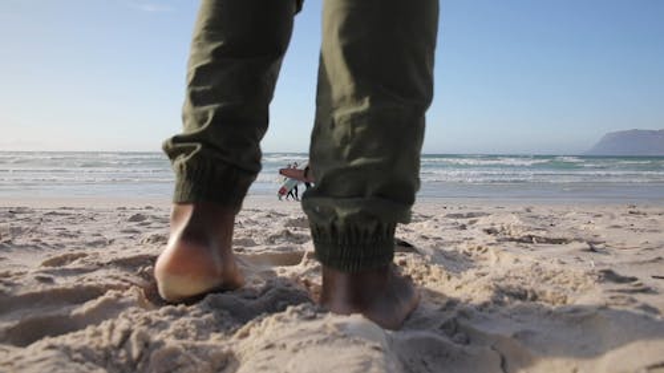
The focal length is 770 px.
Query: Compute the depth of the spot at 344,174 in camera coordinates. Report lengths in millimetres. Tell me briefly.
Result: Approximately 848 millimetres.
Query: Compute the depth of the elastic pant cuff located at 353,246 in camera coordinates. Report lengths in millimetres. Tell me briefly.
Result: Approximately 863 millimetres.
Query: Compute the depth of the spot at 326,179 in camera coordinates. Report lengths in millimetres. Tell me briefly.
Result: Approximately 863 millimetres.
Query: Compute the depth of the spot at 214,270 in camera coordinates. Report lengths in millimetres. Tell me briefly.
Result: Approximately 920 millimetres.
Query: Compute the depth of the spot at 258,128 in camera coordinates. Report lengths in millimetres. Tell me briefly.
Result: Approximately 957 millimetres.
